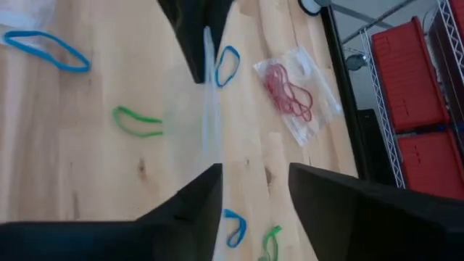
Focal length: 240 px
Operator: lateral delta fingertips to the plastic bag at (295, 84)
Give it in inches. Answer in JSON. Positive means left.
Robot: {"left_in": -4.2}
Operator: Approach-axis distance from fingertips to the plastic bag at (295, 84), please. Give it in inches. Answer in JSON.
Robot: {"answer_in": 13.9}
